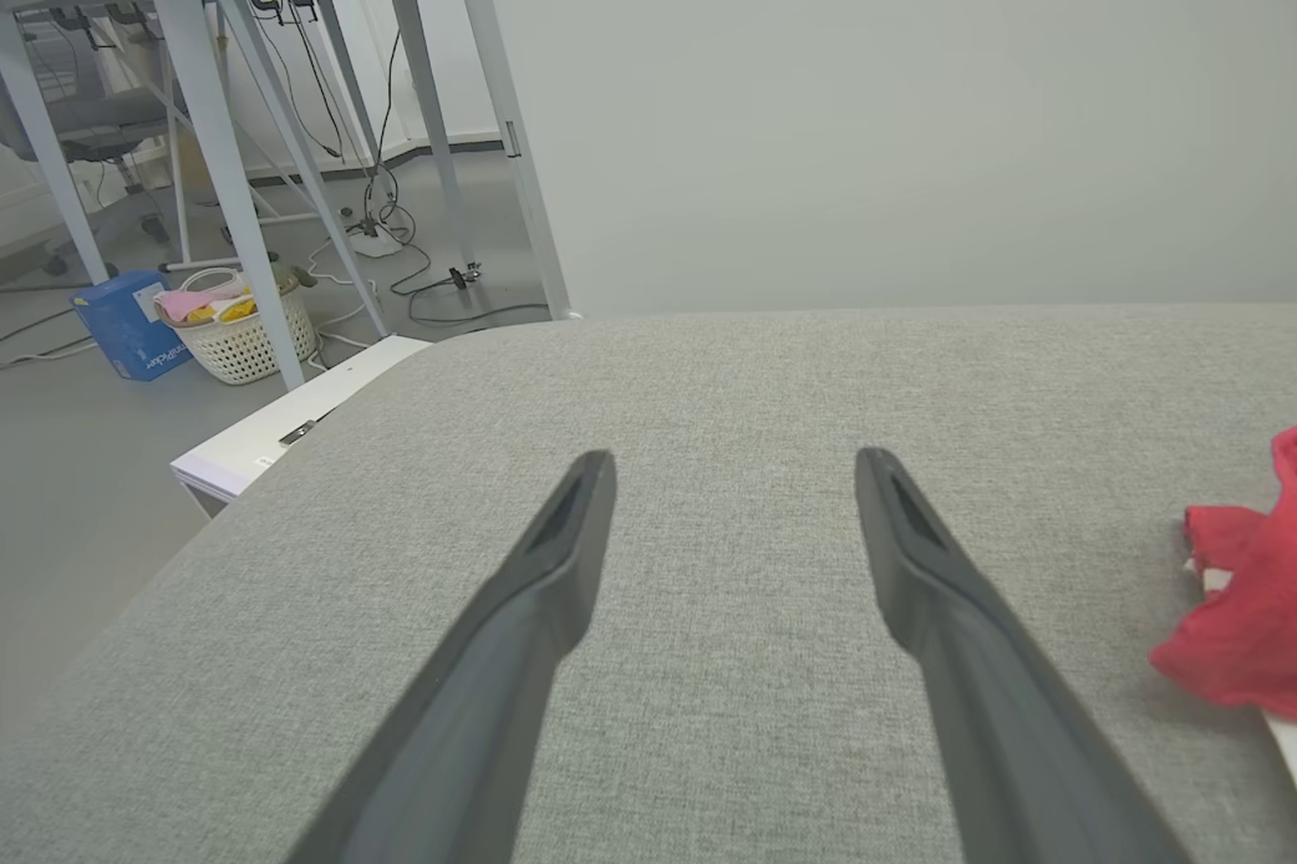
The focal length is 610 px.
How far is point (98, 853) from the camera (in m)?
0.175
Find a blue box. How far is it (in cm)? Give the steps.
Location: (116, 306)
Edge pixels: (113, 279), (154, 377)
Apparent size = sqrt((154 - 113)^2 + (377 - 279)^2) = 106 px
True size: about 22.8 cm
Distance from the camera = focal length * true size / apparent size = 610 * 22.8 / 106 = 131.2 cm
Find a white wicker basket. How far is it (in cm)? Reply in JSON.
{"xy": [227, 344], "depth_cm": 122.0}
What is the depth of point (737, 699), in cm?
19.3
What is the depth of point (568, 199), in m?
0.656
